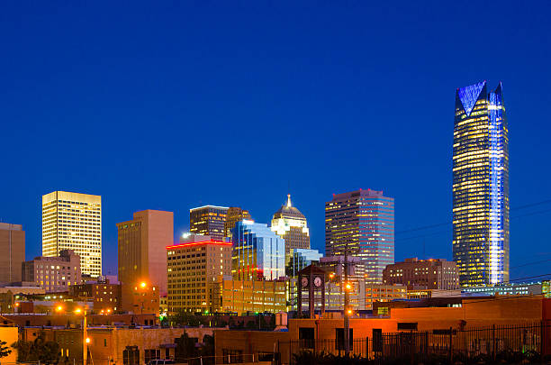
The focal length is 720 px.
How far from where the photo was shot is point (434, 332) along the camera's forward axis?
55031 millimetres

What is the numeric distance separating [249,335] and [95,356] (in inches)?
625

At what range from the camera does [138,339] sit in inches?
2864

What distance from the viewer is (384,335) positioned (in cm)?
4850

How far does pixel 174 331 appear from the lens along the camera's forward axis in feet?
261

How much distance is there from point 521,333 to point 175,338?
135 feet

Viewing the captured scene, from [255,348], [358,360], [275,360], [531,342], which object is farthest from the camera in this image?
[255,348]

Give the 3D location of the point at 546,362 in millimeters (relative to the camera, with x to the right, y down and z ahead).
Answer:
(13288, 8844, 35125)

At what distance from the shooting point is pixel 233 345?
70188 millimetres

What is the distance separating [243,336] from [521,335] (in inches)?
1148

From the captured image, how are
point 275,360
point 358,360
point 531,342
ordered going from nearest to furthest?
point 358,360 < point 531,342 < point 275,360

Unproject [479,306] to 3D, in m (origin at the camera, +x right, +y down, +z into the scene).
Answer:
(16.08, 9.80, 56.41)

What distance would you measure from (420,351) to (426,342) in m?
0.59

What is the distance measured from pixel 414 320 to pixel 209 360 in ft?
75.4

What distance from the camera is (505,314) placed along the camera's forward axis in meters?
54.0

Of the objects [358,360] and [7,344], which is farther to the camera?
[7,344]

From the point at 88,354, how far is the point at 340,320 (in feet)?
86.9

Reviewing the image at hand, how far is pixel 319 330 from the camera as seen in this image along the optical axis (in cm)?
6362

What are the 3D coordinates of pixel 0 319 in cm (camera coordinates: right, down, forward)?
(-2788, 1387, 7250)

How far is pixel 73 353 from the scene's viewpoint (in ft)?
236

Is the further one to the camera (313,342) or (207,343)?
(207,343)

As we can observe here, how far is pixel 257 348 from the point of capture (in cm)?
6700

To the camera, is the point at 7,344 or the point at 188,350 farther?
the point at 188,350
